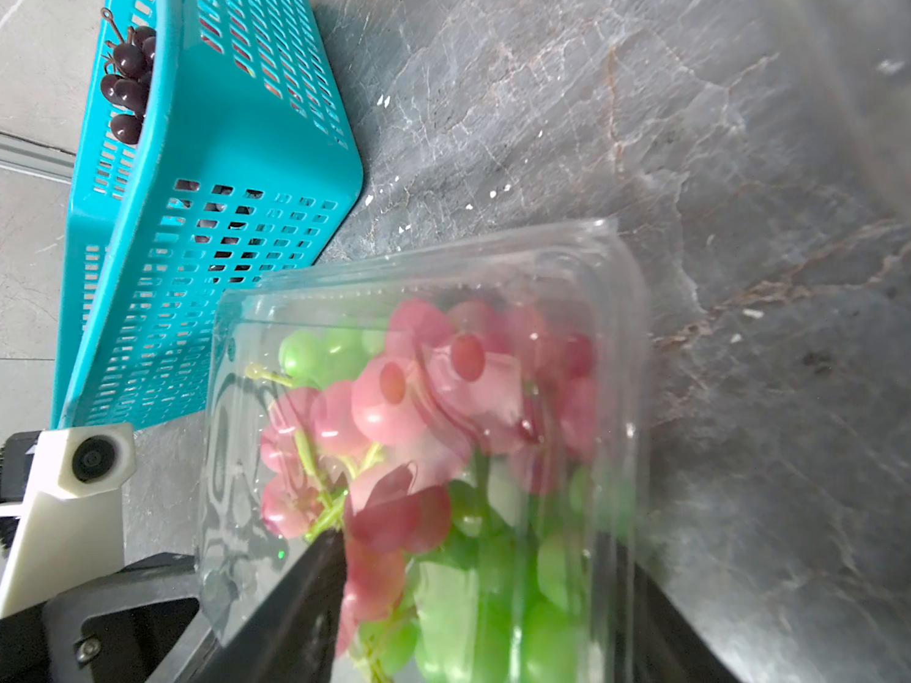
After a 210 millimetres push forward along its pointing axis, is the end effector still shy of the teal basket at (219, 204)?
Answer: No
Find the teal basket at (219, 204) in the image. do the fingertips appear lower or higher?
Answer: In the image, the fingertips appear lower than the teal basket at (219, 204).
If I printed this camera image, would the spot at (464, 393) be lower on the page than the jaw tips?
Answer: No.
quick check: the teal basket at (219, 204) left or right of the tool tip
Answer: With the gripper as reference, the teal basket at (219, 204) sits to the left.
